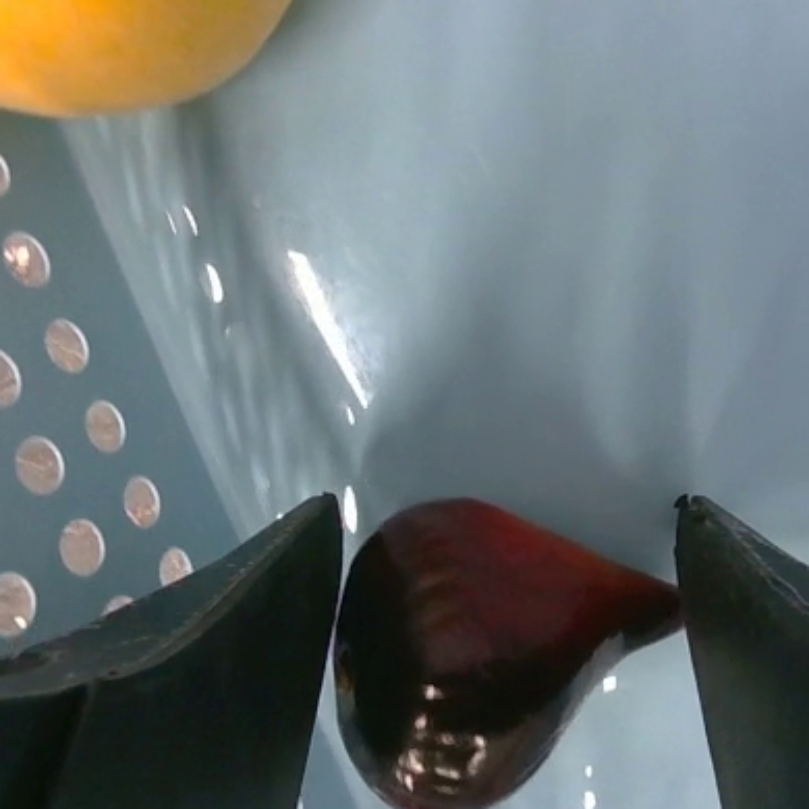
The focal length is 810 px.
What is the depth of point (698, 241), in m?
0.133
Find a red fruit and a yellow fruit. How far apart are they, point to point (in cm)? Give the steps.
Red fruit: at (482, 621), depth ≈ 12.8 cm
Yellow fruit: at (30, 13), depth ≈ 8.8 cm
Difference in the image plane ≈ 9.1 cm
Depth difference = 12.8 − 8.8 = 4.0 cm
Distance = √(difference in the image plane² + depth difference²) = √(9.1² + 4.0²) = 9.9 cm
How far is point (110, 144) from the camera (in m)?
0.140
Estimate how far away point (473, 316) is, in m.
0.144
